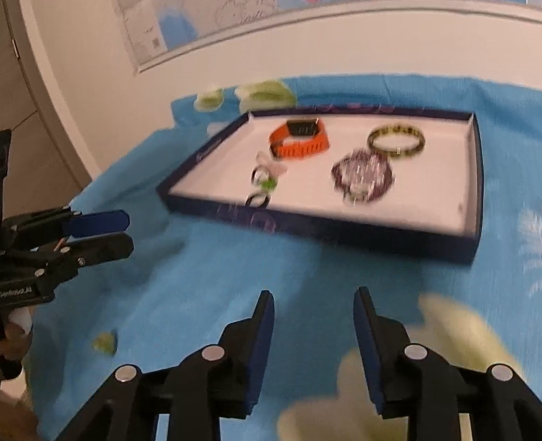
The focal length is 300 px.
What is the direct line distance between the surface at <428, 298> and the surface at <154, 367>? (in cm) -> About 18.5 centimetres.
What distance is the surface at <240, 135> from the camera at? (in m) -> About 0.391 metres.
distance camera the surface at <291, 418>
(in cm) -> About 12.7 centimetres.
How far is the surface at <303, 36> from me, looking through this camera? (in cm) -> About 37.3 centimetres.
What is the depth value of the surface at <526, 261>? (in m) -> About 0.137 metres.
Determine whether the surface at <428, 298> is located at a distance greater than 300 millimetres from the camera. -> No.
